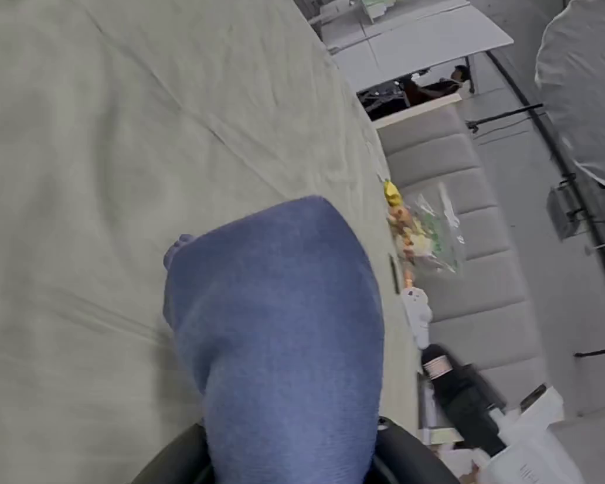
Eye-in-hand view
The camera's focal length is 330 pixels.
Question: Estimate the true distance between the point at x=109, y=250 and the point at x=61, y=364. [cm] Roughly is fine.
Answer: 6

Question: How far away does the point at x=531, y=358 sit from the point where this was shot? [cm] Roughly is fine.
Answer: 74

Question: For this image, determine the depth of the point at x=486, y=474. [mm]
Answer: 227

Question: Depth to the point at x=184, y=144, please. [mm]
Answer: 216

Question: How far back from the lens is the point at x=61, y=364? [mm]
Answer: 105

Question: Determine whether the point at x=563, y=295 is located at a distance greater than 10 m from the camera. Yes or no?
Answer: No.

